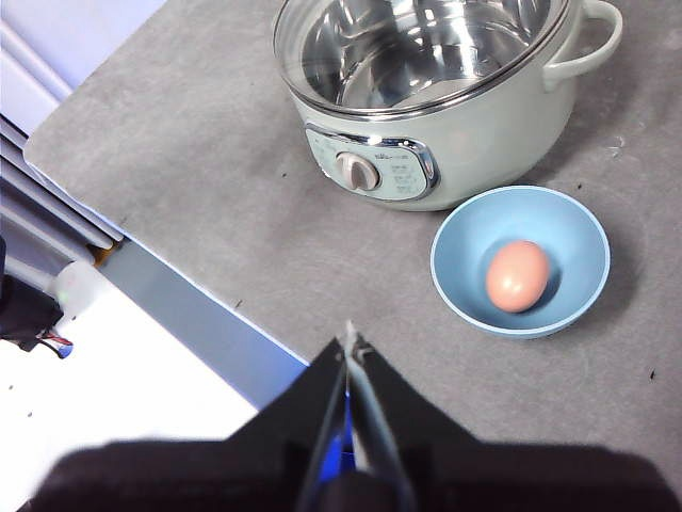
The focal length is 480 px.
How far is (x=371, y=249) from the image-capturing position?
0.45 m

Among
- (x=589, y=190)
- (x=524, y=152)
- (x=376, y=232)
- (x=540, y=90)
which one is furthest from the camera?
(x=376, y=232)

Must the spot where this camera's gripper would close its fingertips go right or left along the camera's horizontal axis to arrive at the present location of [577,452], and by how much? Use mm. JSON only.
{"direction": "right", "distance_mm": 27}

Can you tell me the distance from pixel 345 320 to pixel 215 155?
11.41 inches

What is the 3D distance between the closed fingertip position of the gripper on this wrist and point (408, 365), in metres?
0.26

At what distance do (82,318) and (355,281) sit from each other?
1.042ft

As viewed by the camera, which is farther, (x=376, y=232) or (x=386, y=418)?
(x=376, y=232)

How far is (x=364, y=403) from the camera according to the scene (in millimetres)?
99

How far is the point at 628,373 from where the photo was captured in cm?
33.2

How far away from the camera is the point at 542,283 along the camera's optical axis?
0.35 metres

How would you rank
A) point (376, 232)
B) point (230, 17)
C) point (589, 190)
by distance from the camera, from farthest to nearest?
point (230, 17)
point (376, 232)
point (589, 190)

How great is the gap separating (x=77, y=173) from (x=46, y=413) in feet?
1.06

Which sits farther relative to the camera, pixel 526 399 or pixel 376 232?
pixel 376 232

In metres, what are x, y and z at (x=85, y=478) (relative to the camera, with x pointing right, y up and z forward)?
(-0.029, -0.024, 0.052)

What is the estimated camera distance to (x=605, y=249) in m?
0.32

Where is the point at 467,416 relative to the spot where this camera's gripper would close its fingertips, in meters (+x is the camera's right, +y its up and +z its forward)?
(0.086, -0.092, 0.218)

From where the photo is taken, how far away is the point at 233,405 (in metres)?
0.43

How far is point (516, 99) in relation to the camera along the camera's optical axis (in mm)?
332

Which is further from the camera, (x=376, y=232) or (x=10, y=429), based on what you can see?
(x=10, y=429)

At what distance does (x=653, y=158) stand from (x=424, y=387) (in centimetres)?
26.8

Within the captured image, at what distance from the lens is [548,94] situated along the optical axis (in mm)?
343

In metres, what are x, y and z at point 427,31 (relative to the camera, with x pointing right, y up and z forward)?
(0.074, 0.212, 0.458)

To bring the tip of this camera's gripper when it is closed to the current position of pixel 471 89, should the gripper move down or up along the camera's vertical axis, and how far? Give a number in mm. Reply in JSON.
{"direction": "up", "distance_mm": 135}

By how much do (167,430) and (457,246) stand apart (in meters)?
0.31

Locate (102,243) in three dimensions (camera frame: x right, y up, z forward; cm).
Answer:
(-82.3, 3.6, 161.3)

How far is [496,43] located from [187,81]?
17.25 inches

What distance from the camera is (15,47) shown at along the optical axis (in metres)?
1.21
